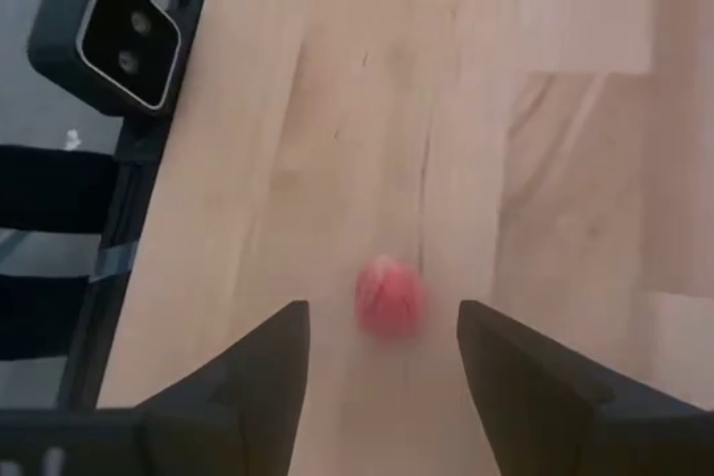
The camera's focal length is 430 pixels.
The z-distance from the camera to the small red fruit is 5.7 inches.
